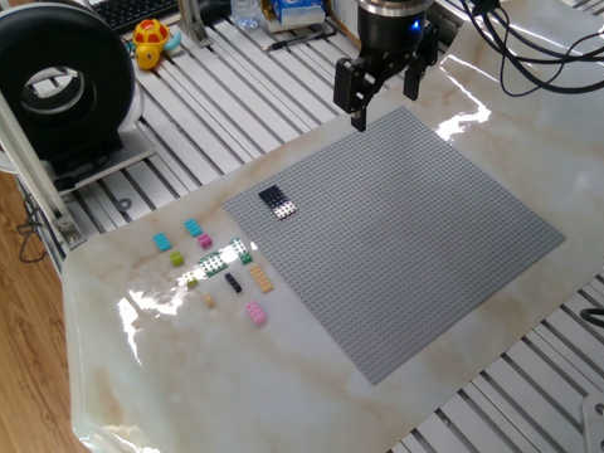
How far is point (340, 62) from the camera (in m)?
0.641
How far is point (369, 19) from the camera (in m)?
0.612
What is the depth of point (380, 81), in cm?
67.1
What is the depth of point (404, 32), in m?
0.615
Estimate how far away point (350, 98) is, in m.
0.660
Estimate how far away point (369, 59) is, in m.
0.646
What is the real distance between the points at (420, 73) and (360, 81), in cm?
9.1
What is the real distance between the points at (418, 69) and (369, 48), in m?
0.100
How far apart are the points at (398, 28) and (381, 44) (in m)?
0.027
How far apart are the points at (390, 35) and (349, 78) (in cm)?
6.4
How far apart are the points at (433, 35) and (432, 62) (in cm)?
3.9
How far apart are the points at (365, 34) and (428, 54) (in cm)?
11.7
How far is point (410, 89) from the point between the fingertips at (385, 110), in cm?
4.4
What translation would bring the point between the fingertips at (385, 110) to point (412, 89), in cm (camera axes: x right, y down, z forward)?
3.4, -2.7, 0.6
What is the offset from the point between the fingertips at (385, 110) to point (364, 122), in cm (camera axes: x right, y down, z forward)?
-2.7, 2.2, -3.4
